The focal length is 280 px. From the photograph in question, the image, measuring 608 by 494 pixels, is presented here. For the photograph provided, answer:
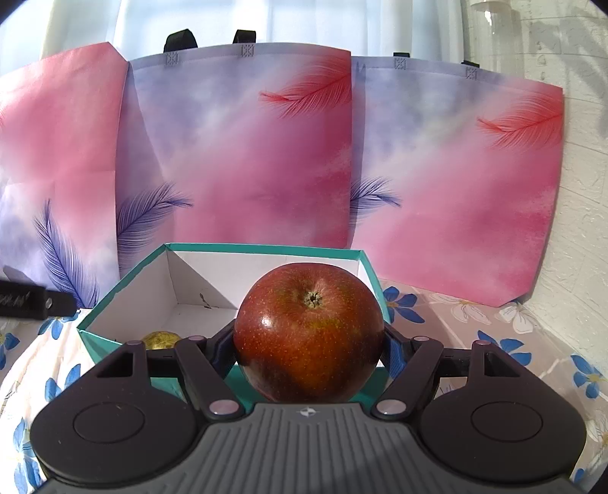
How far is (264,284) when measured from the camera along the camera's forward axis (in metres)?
0.109

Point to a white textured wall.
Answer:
(585, 228)

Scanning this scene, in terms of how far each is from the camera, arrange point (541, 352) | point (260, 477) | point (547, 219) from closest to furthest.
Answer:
point (260, 477)
point (541, 352)
point (547, 219)

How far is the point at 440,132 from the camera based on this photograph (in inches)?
15.32

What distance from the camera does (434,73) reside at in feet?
1.151

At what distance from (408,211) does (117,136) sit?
19.40 inches

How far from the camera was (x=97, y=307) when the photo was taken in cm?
22.9

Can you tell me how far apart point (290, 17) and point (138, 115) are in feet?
0.999

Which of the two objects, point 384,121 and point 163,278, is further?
point 384,121

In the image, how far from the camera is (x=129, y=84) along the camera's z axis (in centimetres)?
31.4

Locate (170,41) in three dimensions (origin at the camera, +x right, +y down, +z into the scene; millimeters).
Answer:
(-211, -332, 304)

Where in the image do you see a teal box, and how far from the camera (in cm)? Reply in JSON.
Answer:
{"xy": [114, 296], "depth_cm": 26.0}

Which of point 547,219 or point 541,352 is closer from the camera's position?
point 541,352

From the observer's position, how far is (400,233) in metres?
0.474

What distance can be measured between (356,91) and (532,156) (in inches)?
12.26

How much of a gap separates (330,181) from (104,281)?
16.21 inches

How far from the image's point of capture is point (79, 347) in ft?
0.980

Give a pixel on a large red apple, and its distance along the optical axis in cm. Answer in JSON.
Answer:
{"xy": [309, 333], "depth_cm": 9.4}

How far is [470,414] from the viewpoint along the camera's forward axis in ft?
0.157

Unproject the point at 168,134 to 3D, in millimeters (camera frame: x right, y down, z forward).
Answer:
(-213, -188, 369)
